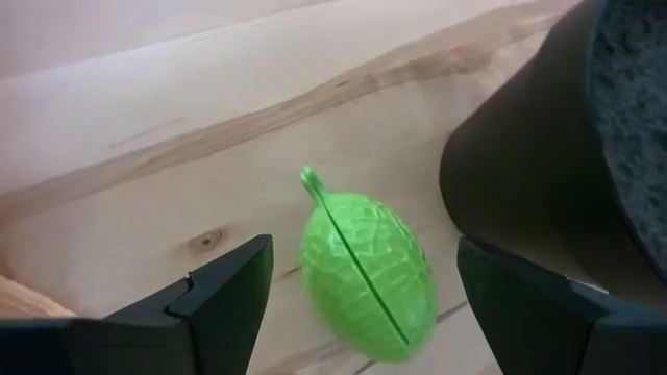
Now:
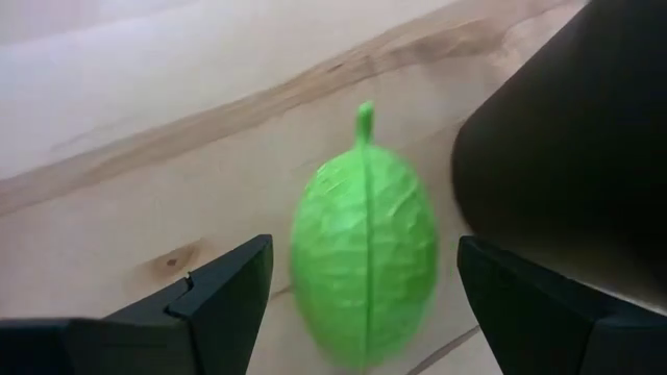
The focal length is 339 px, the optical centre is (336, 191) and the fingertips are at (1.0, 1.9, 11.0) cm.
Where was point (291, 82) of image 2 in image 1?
[309, 94]
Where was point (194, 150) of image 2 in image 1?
[221, 151]
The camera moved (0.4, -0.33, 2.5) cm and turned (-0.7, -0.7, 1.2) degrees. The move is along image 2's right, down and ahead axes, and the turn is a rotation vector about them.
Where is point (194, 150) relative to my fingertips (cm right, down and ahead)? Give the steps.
Match in image 1: (221, 151)
Lens distortion: small
With the camera's turn undone = (221, 151) rotated by (0.7, 0.7, -1.2) degrees = (225, 149)
Disparity in x = 225 − 194 = 31 px
Pixels from centre = 225 − 336 = -111 px
Depth = (focal length × move right − pixels from centre × move ahead) ÷ disparity = (339 × 0.4 − (-111) × 2.5) ÷ 31 = (135.6 − (-277.5)) ÷ 31 = 413.1 ÷ 31 = 13.3 cm
Right of the camera = (x − centre x) × depth ÷ focal length = (194 − 336) × 13.3 ÷ 339 = -5.6 cm
Down from the camera = (y − centre y) × depth ÷ focal length = (150 − 191) × 13.3 ÷ 339 = -1.6 cm
From the fingertips = (right, down, depth) − fingertips = (-5.6, -1.6, 13.3) − (1.0, 1.9, 11.0) = (-6.6, -3.5, 2.3) cm
Would the fingertips close on that exact spot? no
